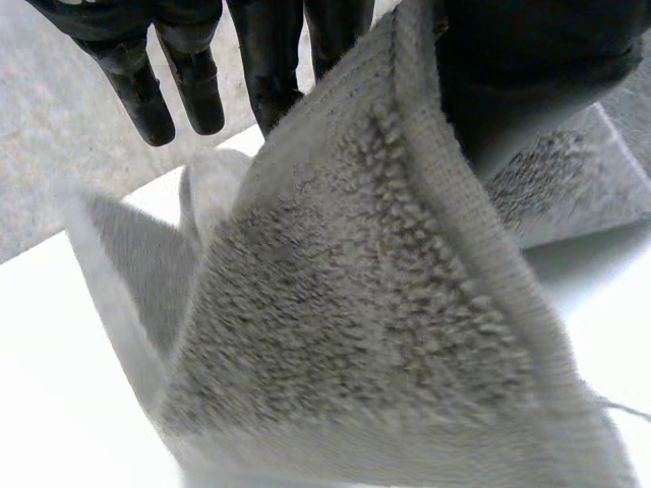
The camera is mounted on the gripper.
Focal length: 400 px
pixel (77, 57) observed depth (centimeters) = 57
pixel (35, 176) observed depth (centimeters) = 56
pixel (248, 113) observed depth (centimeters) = 77
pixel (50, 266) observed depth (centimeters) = 50
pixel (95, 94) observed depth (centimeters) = 60
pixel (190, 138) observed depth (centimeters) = 71
